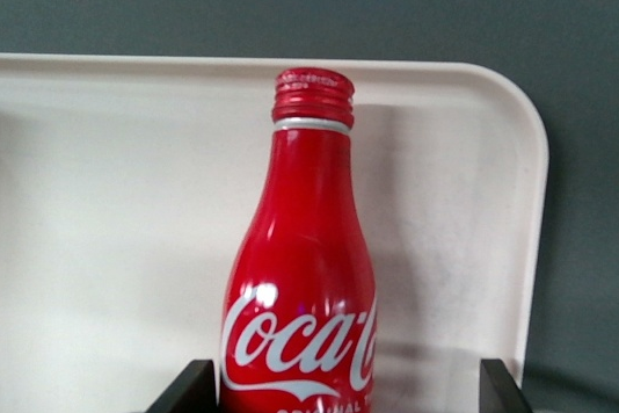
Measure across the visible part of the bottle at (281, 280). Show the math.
Physical size ≈ 4.6 cm
Opposite edges: (229, 278), (373, 284)
Apparent size = √((373 − 229)² + (284 − 278)²) = 144 px
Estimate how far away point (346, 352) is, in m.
0.135
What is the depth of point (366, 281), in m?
0.146
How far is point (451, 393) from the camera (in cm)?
17.4
